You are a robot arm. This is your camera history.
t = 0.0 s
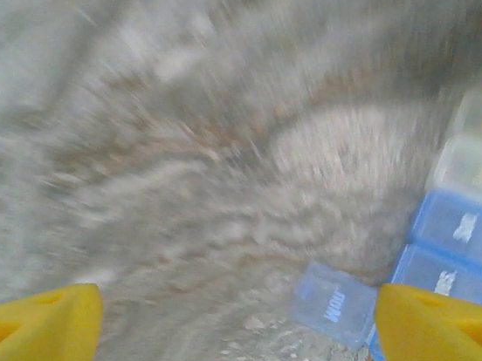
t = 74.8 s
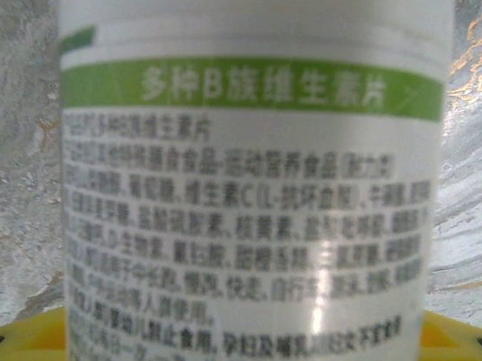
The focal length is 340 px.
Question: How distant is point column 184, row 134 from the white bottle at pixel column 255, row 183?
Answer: 10 mm

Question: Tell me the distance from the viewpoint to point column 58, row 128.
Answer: 127 mm

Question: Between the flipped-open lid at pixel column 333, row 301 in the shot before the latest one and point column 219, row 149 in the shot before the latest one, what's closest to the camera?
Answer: The flipped-open lid at pixel column 333, row 301 in the shot before the latest one

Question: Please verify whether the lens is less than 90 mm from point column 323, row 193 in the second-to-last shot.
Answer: Nope

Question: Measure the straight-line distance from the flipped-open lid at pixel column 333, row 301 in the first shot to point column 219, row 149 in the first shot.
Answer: 110 mm

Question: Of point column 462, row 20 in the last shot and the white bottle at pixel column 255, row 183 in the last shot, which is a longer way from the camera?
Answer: Point column 462, row 20 in the last shot

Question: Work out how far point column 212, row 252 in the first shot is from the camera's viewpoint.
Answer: 202 mm

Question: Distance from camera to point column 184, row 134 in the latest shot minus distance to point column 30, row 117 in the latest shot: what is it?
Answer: -86 mm

